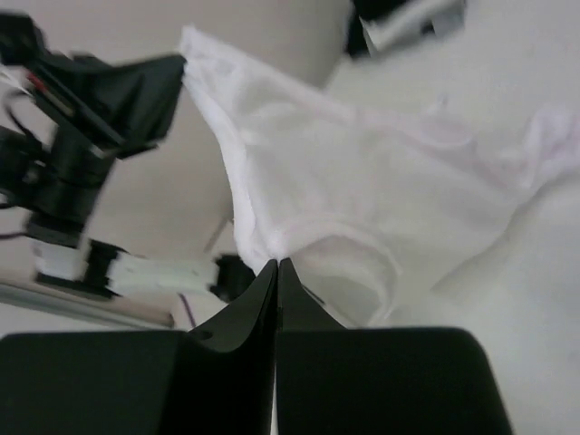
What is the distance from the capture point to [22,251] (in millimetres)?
690

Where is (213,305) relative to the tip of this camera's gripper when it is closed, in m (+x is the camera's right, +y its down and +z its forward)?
(-0.167, 0.168, 0.633)

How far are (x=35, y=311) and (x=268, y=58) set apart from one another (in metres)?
0.739

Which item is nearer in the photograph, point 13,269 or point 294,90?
point 294,90

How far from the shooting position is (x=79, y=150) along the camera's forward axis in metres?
0.308

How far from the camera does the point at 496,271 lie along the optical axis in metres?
0.435

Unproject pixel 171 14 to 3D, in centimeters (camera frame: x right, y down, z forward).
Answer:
(-23.3, -40.0, 68.6)

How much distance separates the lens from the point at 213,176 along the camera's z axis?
2.767ft

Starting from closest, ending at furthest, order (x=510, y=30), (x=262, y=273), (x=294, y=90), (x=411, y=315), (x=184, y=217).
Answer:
(x=262, y=273)
(x=294, y=90)
(x=411, y=315)
(x=510, y=30)
(x=184, y=217)

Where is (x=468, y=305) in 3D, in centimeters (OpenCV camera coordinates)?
(22.1, 10.6, 44.1)

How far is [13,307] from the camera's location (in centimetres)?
68.9

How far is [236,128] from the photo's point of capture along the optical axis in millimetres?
237

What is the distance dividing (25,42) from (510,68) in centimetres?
61.2

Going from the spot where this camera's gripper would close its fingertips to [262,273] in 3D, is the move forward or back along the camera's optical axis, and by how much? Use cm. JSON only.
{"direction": "back", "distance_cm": 2.1}

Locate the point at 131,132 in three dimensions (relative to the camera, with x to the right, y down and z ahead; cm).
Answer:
(-13.0, -7.1, 28.7)

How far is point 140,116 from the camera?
0.284 metres

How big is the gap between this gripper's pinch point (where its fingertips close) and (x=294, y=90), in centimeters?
17.5

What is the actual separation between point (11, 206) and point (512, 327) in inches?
21.31

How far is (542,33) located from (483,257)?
35.8cm

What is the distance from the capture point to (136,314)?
0.833 m

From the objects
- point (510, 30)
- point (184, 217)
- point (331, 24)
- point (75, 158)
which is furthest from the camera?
point (331, 24)

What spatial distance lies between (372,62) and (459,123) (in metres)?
0.303

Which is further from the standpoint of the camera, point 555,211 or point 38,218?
point 555,211

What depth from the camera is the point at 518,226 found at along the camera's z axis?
1.437 ft

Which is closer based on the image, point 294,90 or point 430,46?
point 294,90

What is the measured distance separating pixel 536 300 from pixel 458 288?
8.7 centimetres

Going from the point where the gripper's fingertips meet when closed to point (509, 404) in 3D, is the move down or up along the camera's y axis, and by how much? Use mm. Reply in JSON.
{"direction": "down", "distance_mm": 176}
